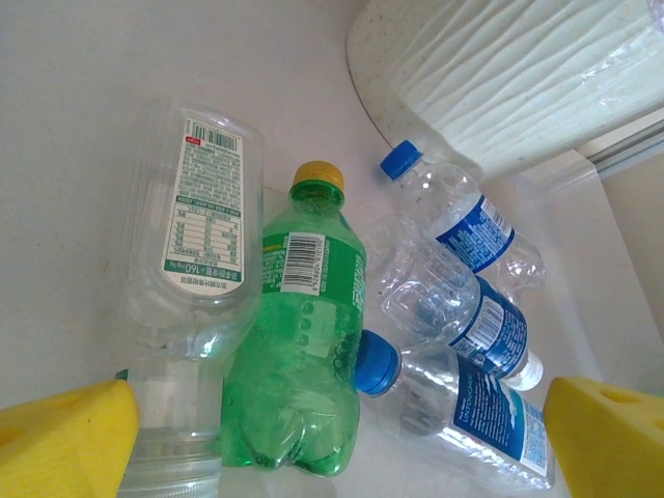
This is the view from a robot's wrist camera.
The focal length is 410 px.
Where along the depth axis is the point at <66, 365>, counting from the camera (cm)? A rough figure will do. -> about 16 centimetres
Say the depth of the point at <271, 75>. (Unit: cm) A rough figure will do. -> about 30 centimetres
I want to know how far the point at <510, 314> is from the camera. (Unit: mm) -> about 260 millimetres
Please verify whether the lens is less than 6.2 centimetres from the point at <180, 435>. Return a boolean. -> false
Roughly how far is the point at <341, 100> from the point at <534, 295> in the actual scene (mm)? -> about 279 millimetres
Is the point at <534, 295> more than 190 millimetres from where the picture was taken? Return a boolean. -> true
